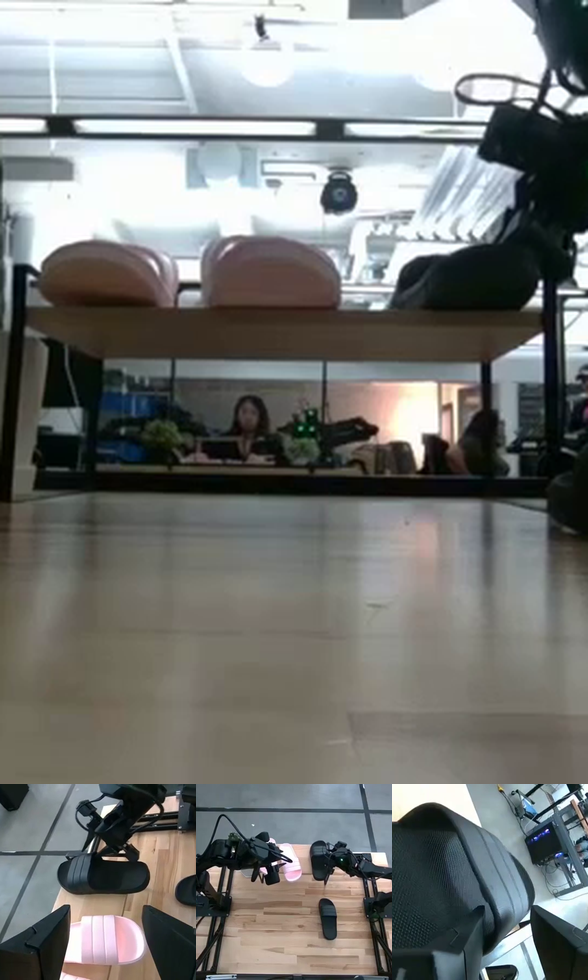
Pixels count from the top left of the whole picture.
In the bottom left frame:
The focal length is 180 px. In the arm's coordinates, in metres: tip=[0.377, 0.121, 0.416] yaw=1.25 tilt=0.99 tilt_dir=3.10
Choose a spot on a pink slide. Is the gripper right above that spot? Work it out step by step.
Pink slide: at (105, 939)
Spot straight below the gripper: (164, 978)
Error right in the picture ≈ -0.082 m
Error up in the picture ≈ 0.054 m
Picture right, in the arm's axes = (cos(yaw), sin(yaw)) = (cos(1.25), sin(1.25)) = (0.315, 0.949)
Picture up, in the arm's axes = (-sin(yaw), cos(yaw)) = (-0.949, 0.315)
Move = error right · picture right + error up · picture up = -0.082 · (0.315, 0.949) + 0.054 · (-0.949, 0.315) = (-0.077, -0.061) m
New position = tip + move = (0.377, 0.121) + (-0.077, -0.061) = (0.300, 0.060) m
Length of the move = √((-0.077)² + (-0.061)²) = 0.098 m
Lined up (within 0.02 m)? 0.098 ≥ 0.02, so no
